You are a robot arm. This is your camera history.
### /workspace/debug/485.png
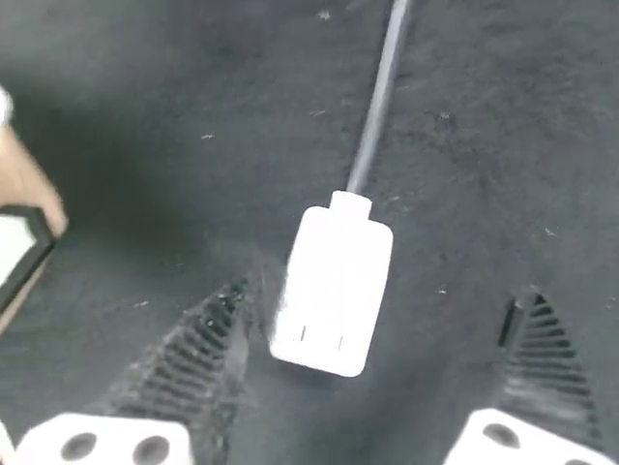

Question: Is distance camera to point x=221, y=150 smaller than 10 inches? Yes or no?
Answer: Yes.

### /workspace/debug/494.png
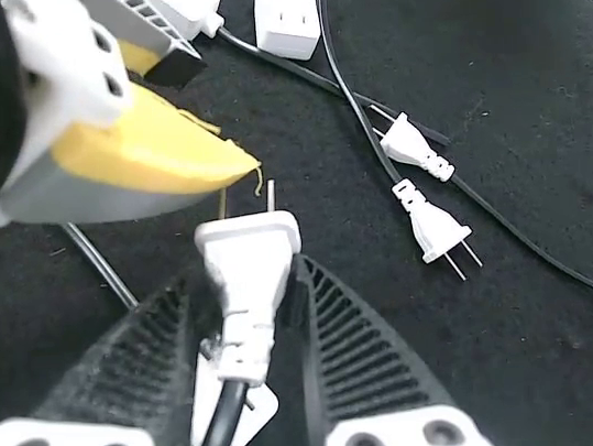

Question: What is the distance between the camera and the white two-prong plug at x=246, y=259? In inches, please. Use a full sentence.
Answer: The white two-prong plug at x=246, y=259 sits 4.4 inches from the camera.

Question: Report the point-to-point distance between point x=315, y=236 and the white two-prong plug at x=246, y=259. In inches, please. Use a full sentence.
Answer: Point x=315, y=236 and the white two-prong plug at x=246, y=259 are 4.4 inches apart.

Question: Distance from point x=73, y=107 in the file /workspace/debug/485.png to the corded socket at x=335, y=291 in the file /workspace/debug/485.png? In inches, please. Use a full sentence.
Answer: The distance from the corded socket at x=335, y=291 in the file /workspace/debug/485.png to point x=73, y=107 in the file /workspace/debug/485.png is 4.1 inches.

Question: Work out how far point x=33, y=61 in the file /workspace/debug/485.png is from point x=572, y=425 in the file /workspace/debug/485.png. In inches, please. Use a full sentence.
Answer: The distance from point x=33, y=61 in the file /workspace/debug/485.png to point x=572, y=425 in the file /workspace/debug/485.png is 6.8 inches.

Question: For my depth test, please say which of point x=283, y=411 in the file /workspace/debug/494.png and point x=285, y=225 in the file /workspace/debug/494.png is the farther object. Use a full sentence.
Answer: Comparing point x=283, y=411 in the file /workspace/debug/494.png with point x=285, y=225 in the file /workspace/debug/494.png, the object at greater depth is point x=283, y=411 in the file /workspace/debug/494.png.

